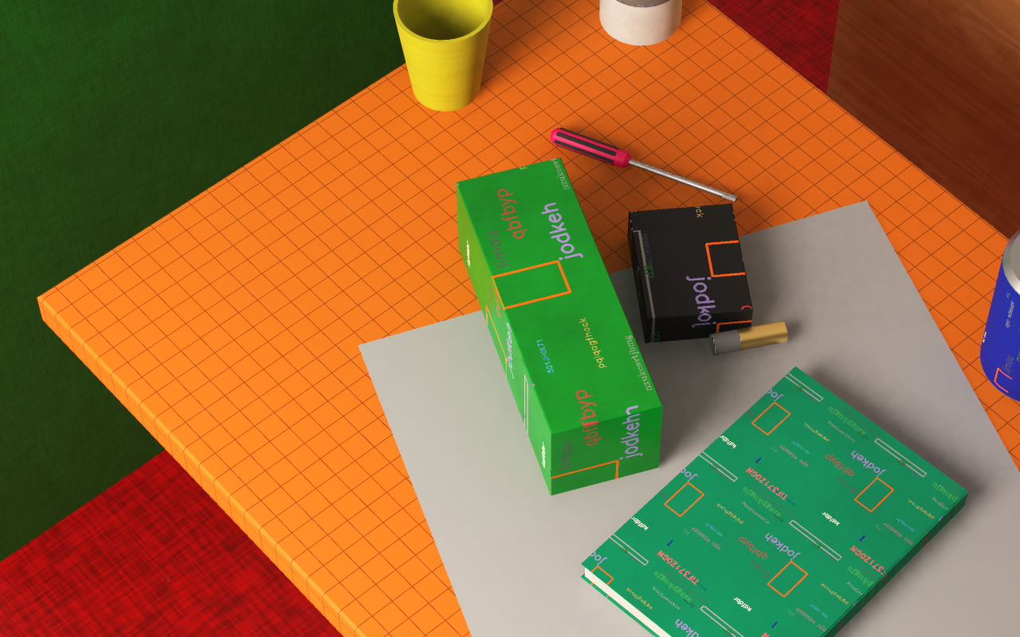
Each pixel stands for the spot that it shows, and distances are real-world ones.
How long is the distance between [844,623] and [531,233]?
323 mm

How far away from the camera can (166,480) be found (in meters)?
2.39

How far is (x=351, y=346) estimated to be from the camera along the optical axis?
1692 millimetres

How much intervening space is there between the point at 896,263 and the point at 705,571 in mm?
289

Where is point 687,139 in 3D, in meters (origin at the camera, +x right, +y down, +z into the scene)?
(0.125, -0.126, 1.798)

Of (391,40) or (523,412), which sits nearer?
(523,412)

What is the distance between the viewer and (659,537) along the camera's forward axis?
1.58 meters

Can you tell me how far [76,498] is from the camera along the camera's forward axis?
7.742 ft

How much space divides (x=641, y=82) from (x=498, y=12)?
0.12m

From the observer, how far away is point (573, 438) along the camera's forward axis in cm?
157.4

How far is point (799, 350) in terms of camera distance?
5.534 feet

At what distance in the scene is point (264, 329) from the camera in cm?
170.1

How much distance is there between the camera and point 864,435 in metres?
1.63

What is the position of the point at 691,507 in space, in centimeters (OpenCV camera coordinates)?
(11.3, 11.8, 159.5)

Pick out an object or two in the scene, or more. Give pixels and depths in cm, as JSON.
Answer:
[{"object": "screwdriver", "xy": [621, 158], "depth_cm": 177.3}, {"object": "cup", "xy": [444, 48], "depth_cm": 174.9}]

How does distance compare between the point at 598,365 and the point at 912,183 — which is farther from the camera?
the point at 912,183

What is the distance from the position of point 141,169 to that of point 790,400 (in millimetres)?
699

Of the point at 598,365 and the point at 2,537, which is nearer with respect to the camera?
the point at 598,365
